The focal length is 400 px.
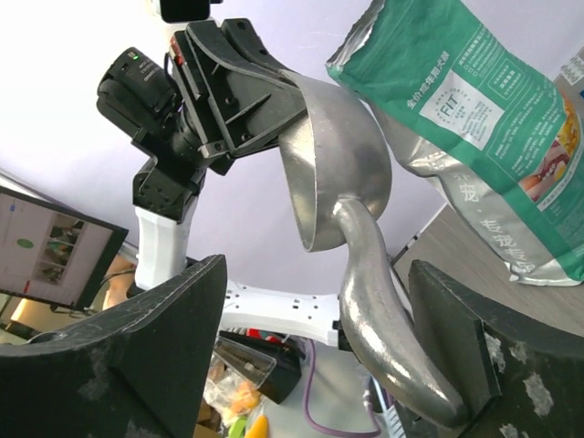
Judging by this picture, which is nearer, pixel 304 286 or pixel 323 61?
pixel 323 61

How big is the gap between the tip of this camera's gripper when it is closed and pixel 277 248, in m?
0.726

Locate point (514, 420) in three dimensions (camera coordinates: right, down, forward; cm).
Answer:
(3.8, 3.5, 6.4)

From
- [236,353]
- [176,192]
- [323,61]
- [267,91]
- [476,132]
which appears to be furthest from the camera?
[236,353]

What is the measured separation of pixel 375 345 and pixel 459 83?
0.340 metres

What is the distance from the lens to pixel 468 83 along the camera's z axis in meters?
0.365

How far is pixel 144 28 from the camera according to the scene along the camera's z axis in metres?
0.692

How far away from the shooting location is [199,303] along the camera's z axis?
0.390 ft

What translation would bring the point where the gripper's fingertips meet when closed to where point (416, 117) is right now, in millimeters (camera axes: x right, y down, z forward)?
(110, -114, 219)

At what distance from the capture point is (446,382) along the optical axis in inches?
3.57

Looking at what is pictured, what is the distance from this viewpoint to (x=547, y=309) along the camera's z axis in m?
0.455

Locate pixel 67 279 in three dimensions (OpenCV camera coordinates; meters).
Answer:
(-0.442, 0.120, 0.809)

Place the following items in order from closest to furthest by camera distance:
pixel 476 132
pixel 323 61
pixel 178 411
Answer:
1. pixel 178 411
2. pixel 476 132
3. pixel 323 61

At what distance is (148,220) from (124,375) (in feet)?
1.380

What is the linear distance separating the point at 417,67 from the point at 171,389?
35.0 cm

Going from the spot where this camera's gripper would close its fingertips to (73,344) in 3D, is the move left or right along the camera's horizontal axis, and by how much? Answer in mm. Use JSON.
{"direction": "left", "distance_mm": 46}

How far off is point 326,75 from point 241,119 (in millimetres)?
497

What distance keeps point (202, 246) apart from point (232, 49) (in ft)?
2.040

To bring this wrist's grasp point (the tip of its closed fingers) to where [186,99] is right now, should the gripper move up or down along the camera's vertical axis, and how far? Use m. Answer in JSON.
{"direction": "up", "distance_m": 0.109}

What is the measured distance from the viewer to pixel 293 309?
0.571 metres

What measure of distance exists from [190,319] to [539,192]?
15.53 inches

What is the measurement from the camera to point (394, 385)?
0.095m

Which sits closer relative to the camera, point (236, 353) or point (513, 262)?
point (513, 262)

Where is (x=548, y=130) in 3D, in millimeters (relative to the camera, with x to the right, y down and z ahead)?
(255, -88, 371)

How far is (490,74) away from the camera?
0.364 meters

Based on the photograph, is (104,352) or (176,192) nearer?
(104,352)

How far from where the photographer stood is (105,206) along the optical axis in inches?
32.13
